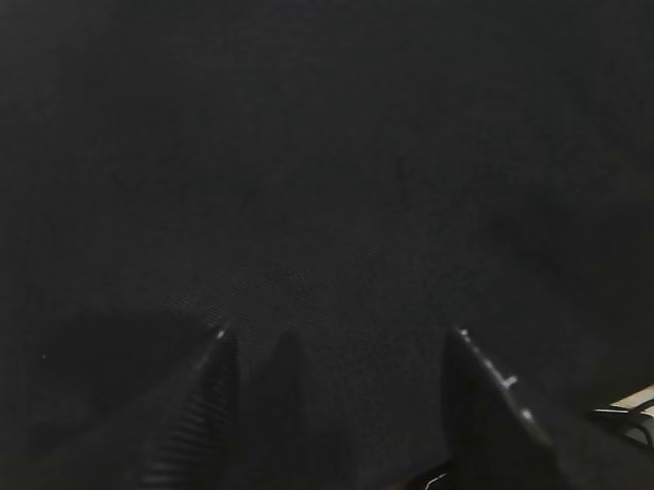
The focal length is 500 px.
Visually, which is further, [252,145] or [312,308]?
[252,145]

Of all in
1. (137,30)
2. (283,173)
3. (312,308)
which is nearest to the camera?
(312,308)

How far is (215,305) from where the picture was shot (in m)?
0.271

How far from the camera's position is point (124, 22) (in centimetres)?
36.4

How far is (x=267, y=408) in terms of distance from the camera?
0.816 feet

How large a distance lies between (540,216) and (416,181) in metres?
0.073

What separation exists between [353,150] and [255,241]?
84mm

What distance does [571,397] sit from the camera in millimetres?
249

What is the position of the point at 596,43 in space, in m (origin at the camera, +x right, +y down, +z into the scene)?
(0.183, -0.126, 0.345)

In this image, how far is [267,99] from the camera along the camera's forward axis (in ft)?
1.087

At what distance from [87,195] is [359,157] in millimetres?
165

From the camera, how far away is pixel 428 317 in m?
0.267

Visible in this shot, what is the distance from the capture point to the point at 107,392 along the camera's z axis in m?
0.254

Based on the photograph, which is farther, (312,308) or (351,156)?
(351,156)

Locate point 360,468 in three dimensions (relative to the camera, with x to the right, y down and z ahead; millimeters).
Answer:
(16, 113, 237)

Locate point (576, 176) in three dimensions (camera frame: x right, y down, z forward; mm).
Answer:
(149, -31, 302)

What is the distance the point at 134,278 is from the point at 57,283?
4.2 centimetres

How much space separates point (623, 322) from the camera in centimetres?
26.5

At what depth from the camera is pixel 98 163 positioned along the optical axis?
31.2 centimetres

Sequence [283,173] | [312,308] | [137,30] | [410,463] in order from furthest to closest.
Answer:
[137,30] → [283,173] → [312,308] → [410,463]

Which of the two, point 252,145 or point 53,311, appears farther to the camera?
point 252,145

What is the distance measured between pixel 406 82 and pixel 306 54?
7.2cm

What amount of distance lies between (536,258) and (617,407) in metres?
0.082
